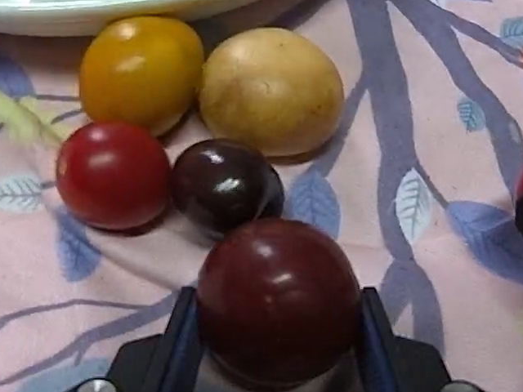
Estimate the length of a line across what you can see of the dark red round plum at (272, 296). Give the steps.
Actual size: about 3.8 cm
Endpoints: (242, 225), (309, 380)
Apparent size = sqrt((309 - 242)^2 + (380 - 225)^2) = 169 px
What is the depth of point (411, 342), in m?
0.095
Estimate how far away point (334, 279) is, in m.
0.105
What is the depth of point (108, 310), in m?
0.127
